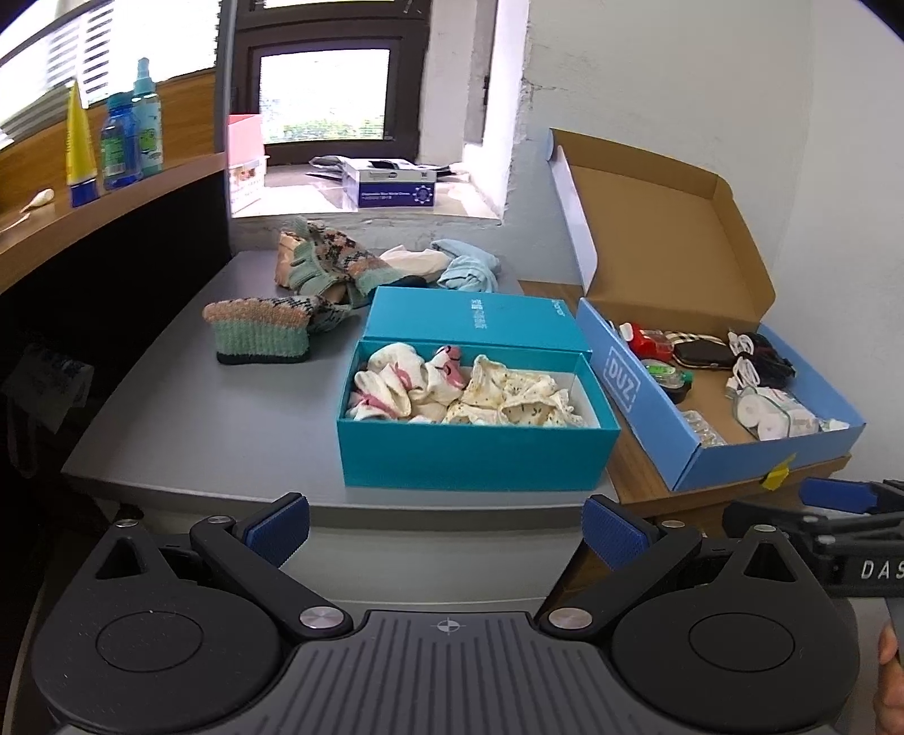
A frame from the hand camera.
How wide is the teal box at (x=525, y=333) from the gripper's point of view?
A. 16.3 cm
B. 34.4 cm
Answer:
A.
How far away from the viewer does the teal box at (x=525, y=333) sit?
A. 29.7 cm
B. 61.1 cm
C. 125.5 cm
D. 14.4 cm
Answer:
A.
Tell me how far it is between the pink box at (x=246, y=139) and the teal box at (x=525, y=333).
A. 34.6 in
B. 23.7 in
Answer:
B.
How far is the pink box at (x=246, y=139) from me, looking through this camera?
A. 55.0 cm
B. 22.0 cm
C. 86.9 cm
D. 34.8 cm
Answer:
A.
